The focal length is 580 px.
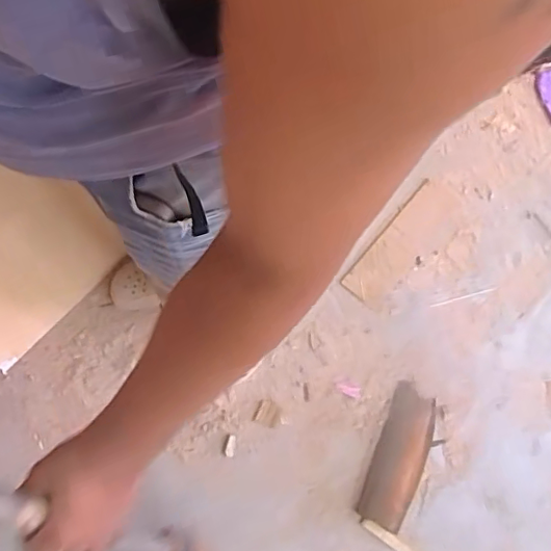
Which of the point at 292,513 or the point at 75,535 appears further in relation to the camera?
the point at 292,513

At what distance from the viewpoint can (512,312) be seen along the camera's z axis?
1353 millimetres

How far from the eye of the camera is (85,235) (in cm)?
121.7

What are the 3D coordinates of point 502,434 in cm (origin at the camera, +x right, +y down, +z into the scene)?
(50.1, 34.9, 127.9)

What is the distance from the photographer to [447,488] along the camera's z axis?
4.091ft

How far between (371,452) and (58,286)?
760 mm

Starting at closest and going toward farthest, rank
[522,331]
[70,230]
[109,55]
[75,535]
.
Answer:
[109,55], [75,535], [70,230], [522,331]

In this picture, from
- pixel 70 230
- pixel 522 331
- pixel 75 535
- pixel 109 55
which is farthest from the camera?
pixel 522 331

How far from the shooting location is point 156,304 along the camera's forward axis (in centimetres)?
127.6

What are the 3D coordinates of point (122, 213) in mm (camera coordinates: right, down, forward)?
(-142, -57, 539)

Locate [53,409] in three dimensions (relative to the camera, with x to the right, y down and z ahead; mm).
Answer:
(-473, 285, 1237)

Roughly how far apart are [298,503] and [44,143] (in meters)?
1.047

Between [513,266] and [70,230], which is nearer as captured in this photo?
[70,230]

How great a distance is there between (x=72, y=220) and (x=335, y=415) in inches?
27.33

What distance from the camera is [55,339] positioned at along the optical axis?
1280mm

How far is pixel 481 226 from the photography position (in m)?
1.466

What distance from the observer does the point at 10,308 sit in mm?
1146

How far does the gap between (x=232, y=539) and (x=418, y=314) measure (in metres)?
0.648

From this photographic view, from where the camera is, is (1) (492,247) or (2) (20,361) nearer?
(2) (20,361)

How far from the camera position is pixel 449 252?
4.725ft

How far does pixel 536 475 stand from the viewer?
1286 mm

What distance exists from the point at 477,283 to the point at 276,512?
71.0cm

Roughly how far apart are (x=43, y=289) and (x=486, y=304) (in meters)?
0.997
